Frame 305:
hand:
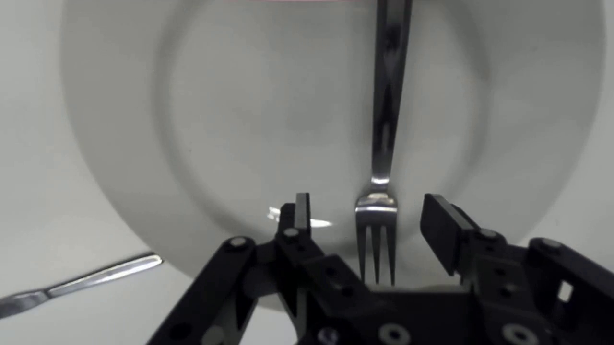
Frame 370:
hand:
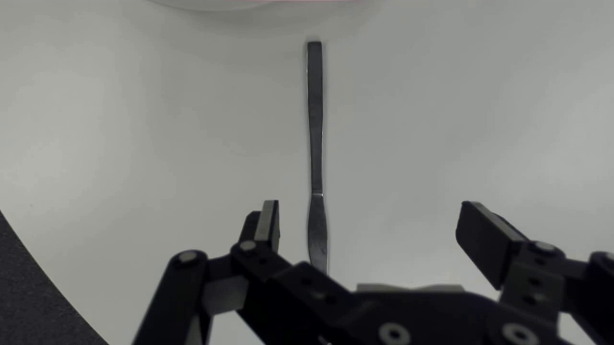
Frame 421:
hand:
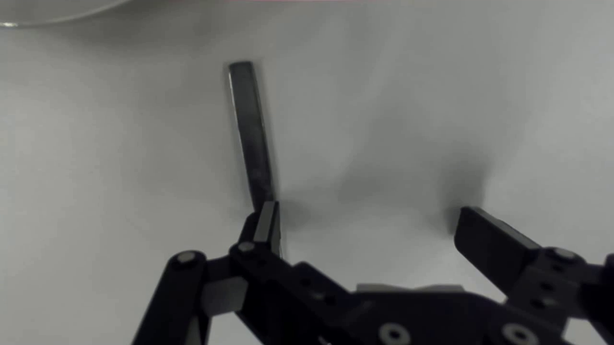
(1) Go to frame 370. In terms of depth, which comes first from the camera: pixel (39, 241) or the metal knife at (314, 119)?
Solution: the metal knife at (314, 119)
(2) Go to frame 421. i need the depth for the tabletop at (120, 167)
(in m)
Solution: 0.156 m
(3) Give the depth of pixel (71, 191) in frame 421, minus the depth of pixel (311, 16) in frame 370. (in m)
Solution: -0.051 m
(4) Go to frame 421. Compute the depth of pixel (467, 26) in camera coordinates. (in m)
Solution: 0.122 m
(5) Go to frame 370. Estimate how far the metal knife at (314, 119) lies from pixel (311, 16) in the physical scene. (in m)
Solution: 0.068 m
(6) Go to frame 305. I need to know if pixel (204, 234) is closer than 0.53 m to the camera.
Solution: yes
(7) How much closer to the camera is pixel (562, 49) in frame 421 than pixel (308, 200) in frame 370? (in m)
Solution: 0.145 m
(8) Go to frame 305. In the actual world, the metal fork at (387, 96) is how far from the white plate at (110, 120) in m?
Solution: 0.149 m
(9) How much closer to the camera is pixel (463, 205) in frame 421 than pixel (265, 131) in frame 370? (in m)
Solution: 0.099 m
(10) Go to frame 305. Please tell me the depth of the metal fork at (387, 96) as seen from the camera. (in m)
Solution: 0.161 m
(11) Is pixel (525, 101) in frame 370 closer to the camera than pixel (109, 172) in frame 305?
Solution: no
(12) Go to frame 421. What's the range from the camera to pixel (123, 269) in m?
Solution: 0.179 m
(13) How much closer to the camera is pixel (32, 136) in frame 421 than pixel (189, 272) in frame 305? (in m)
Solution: 0.061 m
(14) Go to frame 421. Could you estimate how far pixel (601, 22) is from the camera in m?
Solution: 0.119 m
